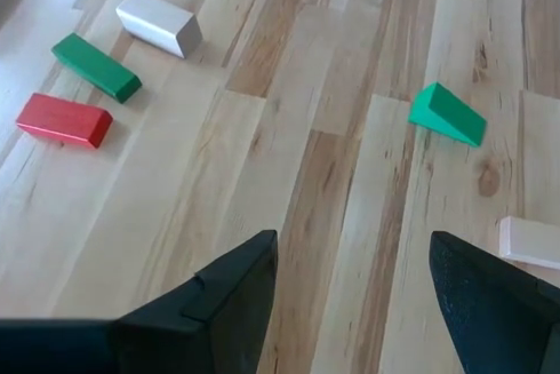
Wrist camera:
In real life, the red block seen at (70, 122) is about 65 mm long.
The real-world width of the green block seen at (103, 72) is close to 26 mm.
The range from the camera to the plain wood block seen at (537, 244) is 273 mm.
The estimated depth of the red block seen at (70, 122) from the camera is 287 mm.
